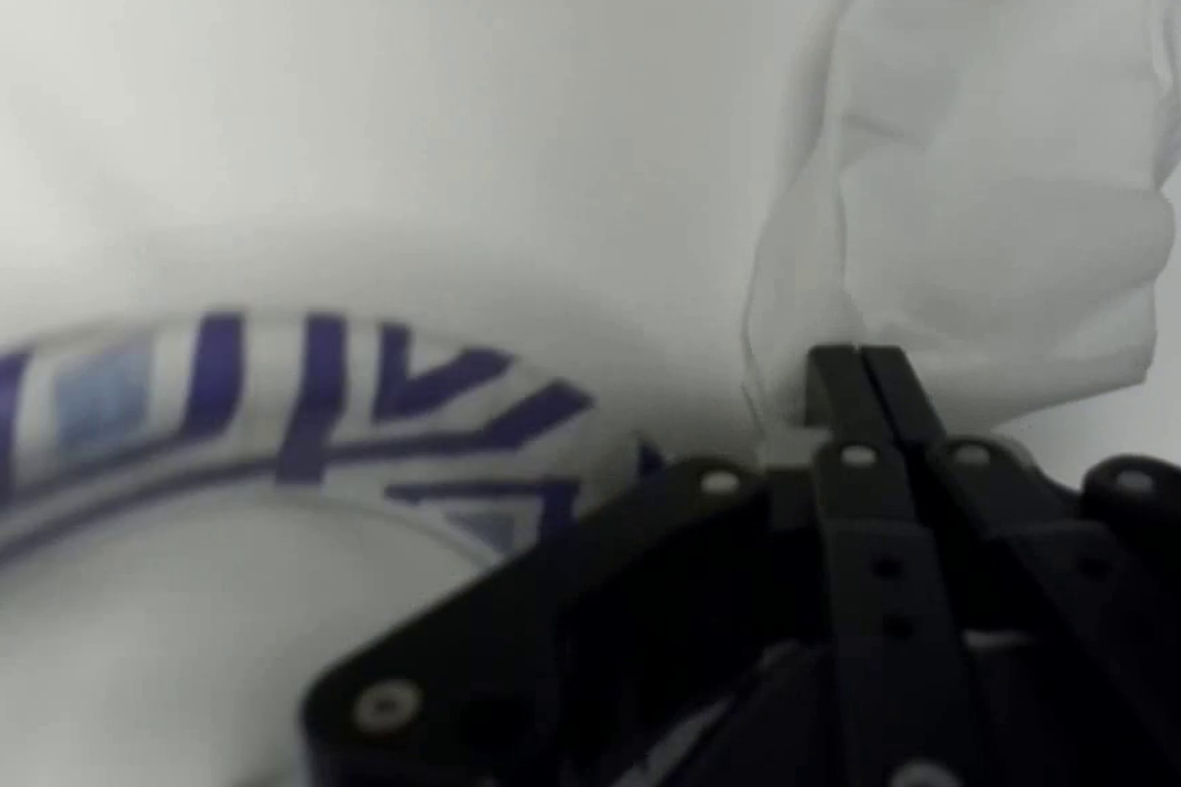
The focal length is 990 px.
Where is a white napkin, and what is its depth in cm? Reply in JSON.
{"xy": [969, 223], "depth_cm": 17.7}
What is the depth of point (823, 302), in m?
0.172
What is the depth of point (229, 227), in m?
0.142
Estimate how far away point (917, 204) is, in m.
0.176
